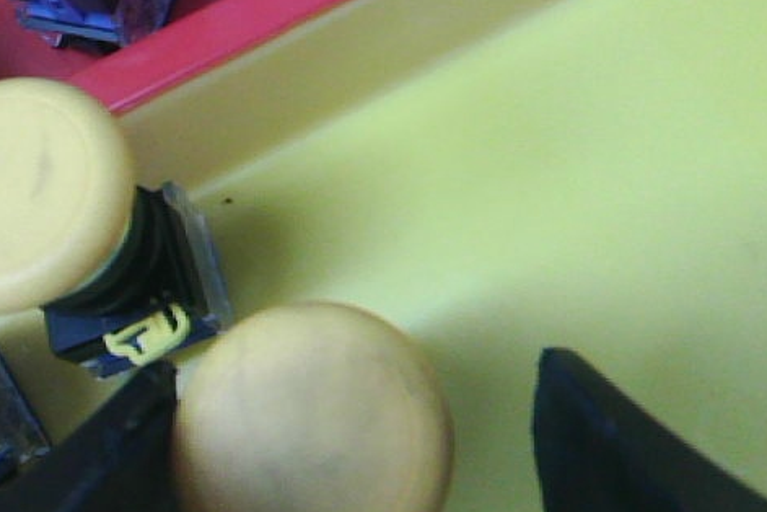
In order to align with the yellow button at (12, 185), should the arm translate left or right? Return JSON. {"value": "left"}
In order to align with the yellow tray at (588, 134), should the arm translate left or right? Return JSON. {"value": "right"}
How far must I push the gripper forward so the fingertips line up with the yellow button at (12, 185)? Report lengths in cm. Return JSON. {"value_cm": 1.8}
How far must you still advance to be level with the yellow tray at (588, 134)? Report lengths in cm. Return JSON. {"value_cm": 9.5}
